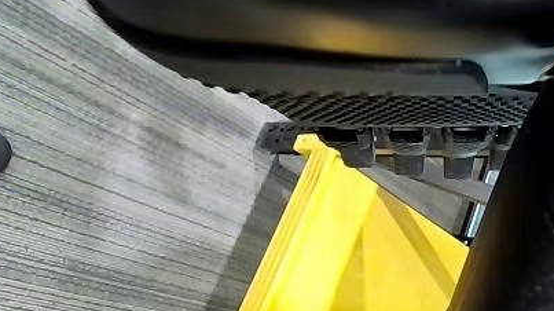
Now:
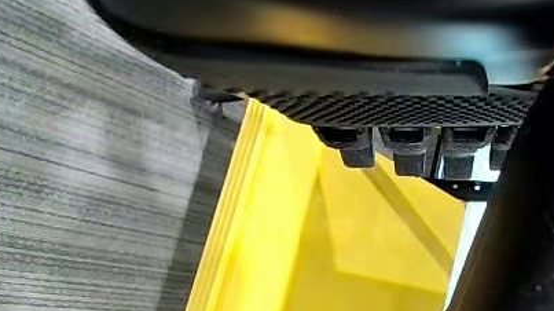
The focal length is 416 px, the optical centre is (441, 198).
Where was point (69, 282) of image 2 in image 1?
[115, 307]
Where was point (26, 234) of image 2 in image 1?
[86, 259]
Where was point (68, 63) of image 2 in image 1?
[151, 107]
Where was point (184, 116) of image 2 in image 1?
[245, 162]
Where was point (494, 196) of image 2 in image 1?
on the gripper
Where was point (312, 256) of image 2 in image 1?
[345, 307]
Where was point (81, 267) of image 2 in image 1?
[130, 293]
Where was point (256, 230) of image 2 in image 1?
[298, 278]
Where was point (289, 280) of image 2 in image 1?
out of view
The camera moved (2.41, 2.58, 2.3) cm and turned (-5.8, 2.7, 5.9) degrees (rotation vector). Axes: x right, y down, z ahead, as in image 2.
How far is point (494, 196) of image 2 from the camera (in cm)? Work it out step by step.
Same point in image 1: it moves with the camera, so can't triangulate
Estimated depth ≈ 7.4 cm
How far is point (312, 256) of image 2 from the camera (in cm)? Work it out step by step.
Same point in image 1: (345, 307)
Lens distortion: small
Without the rotation = (345, 307) rotated by (5.8, -2.7, -5.9) degrees = (336, 274)
Shift in x = 336 - 312 = 24 px
Pixels from centre = 336 - 441 = -105 px
Depth = (focal length × move right - pixels from centre × move ahead) / shift = (416 × 2.41 - (-105) × 2.3) / 24 = (1002.56 - (-241.5)) / 24 = 1244.06 / 24 = 51.8 cm
